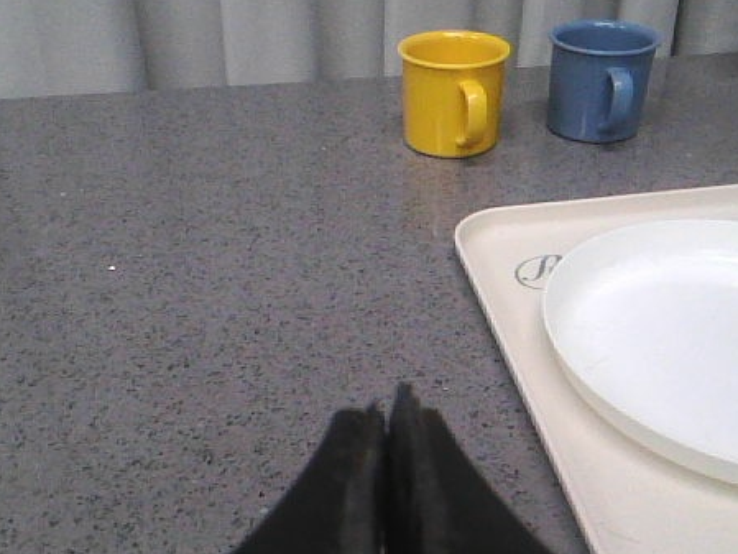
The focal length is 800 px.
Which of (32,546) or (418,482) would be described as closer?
(418,482)

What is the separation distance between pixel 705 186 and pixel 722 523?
0.972 ft

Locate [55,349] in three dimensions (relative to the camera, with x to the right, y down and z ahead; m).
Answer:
(-0.151, 0.035, 0.394)

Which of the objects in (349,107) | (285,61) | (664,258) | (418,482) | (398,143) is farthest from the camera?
(285,61)

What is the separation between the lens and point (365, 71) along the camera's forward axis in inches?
28.74

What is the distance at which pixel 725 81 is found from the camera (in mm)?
694

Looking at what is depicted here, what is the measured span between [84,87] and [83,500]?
469 millimetres

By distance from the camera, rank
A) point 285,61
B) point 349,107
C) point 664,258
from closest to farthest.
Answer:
point 664,258 → point 349,107 → point 285,61

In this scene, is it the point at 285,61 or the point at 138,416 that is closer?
the point at 138,416

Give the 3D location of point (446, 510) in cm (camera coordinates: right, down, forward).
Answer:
(0.8, 2.5, 8.7)

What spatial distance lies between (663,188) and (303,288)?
25.7 centimetres

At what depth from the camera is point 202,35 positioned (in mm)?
699

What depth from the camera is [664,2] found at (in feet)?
2.34

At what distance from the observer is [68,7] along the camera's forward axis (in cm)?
65.6

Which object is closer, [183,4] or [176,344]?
[176,344]

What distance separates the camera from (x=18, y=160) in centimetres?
58.1

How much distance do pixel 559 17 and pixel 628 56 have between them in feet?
0.63

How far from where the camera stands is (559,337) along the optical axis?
38.4cm

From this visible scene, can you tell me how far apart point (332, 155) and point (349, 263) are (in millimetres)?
152

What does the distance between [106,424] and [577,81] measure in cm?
39.5

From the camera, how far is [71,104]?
2.210 ft

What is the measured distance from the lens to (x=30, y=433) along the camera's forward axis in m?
0.34

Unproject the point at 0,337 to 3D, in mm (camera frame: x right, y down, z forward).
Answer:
(-180, 30, 403)
